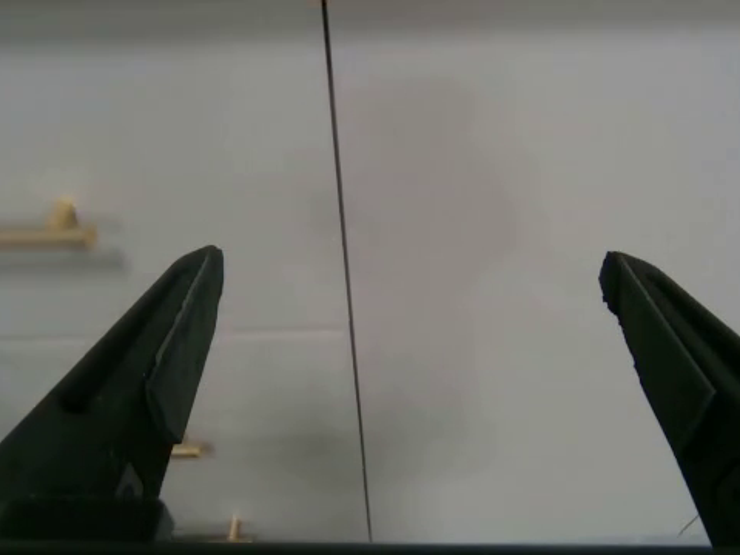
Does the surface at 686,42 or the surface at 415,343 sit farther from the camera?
Probably the surface at 415,343.
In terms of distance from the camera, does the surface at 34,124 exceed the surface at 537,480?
No
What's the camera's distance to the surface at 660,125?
Depth: 23.8 centimeters.
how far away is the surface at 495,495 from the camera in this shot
Somewhere near 57.8 centimeters.
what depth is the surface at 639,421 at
The depth is 46.3 centimeters.
